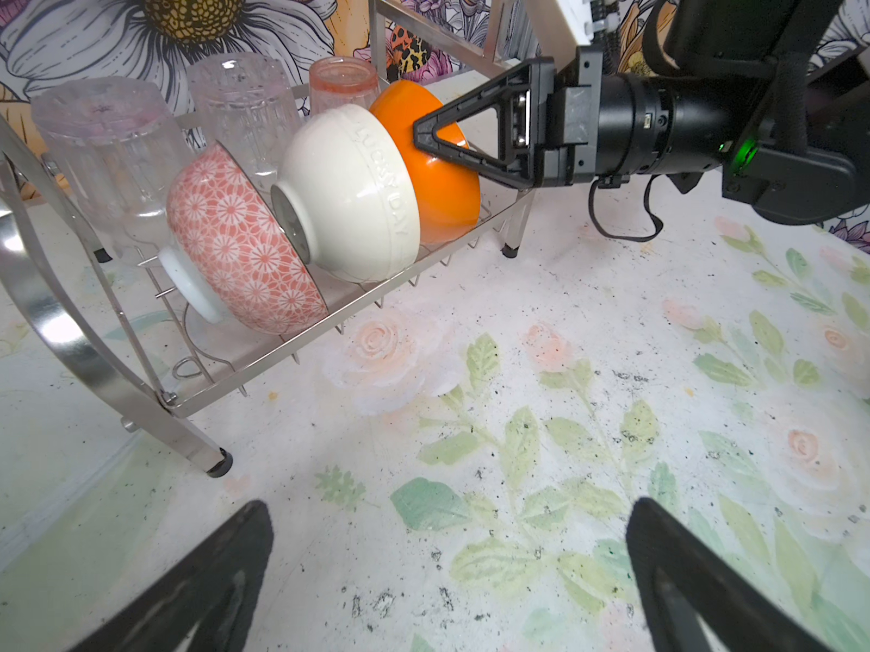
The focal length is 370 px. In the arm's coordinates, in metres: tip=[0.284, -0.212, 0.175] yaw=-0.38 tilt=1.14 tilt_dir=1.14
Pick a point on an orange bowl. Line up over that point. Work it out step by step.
Orange bowl: at (447, 194)
Going straight down, the gripper lands at: (421, 584)
Gap right in the image ≈ 0.005 m
Gap up in the image ≈ 0.201 m
Image right, in the arm's axes = (cos(yaw), sin(yaw)) = (cos(-0.38), sin(-0.38)) = (0.929, -0.371)
Image up, in the arm's axes = (-sin(yaw), cos(yaw)) = (0.371, 0.929)
Move = gap right · image right + gap up · image up = 0.005 · (0.929, -0.371) + 0.201 · (0.371, 0.929) = (0.079, 0.185) m
Goal = tip + move = (0.284, -0.212) + (0.079, 0.185) = (0.363, -0.027) m
Length of the move = √(0.079² + 0.185²) = 0.201 m
Lined up before moving (within 0.02 m)? 0.201 ≥ 0.02, so no
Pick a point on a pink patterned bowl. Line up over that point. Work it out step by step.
Pink patterned bowl: at (243, 254)
Going straight down, the gripper lands at: (421, 584)
Gap right in the image ≈ -0.099 m
Gap up in the image ≈ 0.119 m
Image right, in the arm's axes = (cos(yaw), sin(yaw)) = (cos(-0.38), sin(-0.38)) = (0.929, -0.371)
Image up, in the arm's axes = (-sin(yaw), cos(yaw)) = (0.371, 0.929)
Move = gap right · image right + gap up · image up = -0.099 · (0.929, -0.371) + 0.119 · (0.371, 0.929) = (-0.048, 0.147) m
Goal = tip + move = (0.284, -0.212) + (-0.048, 0.147) = (0.236, -0.065) m
Length of the move = √((-0.048)² + 0.147²) = 0.155 m
Lined up before moving (within 0.02 m)? 0.155 ≥ 0.02, so no
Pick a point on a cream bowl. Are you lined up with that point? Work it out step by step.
Cream bowl: at (349, 191)
Going straight down, the gripper lands at: (421, 584)
Gap right in the image ≈ -0.054 m
Gap up in the image ≈ 0.167 m
Image right, in the arm's axes = (cos(yaw), sin(yaw)) = (cos(-0.38), sin(-0.38)) = (0.929, -0.371)
Image up, in the arm's axes = (-sin(yaw), cos(yaw)) = (0.371, 0.929)
Move = gap right · image right + gap up · image up = -0.054 · (0.929, -0.371) + 0.167 · (0.371, 0.929) = (0.012, 0.175) m
Goal = tip + move = (0.284, -0.212) + (0.012, 0.175) = (0.296, -0.037) m
Length of the move = √(0.012² + 0.175²) = 0.175 m
Lined up (within 0.02 m)? 0.175 ≥ 0.02, so no
